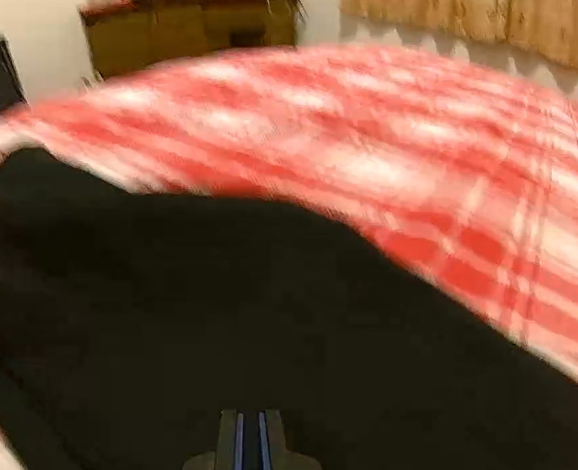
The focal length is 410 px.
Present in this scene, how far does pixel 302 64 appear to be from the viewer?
27.49 inches

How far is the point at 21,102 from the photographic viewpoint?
161.4cm

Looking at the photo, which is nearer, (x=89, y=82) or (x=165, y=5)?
(x=165, y=5)

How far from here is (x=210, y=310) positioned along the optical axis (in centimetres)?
17.4

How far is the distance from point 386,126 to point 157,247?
1.106ft

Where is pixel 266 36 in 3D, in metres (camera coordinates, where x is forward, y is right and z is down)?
(2.286, -0.103, -1.205)

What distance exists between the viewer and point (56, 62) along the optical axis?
1.784m

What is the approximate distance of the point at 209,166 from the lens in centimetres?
32.6

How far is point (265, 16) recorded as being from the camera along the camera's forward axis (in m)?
2.215

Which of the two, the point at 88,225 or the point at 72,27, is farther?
the point at 72,27

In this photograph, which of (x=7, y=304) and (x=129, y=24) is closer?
(x=7, y=304)

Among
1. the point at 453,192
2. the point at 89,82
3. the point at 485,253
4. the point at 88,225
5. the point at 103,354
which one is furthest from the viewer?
the point at 89,82

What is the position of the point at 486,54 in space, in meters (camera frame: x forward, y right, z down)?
(1.866, 1.051, -0.992)

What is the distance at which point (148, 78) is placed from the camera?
57.7 centimetres

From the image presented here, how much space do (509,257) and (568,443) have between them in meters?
0.134

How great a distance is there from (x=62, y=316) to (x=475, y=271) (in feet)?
0.713

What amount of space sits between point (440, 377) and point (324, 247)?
8.2 cm

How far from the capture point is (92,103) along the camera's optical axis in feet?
1.530

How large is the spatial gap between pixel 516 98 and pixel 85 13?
1915 mm

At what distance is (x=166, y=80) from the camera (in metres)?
0.559

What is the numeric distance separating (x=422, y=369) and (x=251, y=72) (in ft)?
1.854

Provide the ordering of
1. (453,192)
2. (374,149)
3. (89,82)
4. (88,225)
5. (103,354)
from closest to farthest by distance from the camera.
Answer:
(103,354), (88,225), (453,192), (374,149), (89,82)

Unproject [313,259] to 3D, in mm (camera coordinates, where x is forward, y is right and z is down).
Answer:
(193, 11, 11)
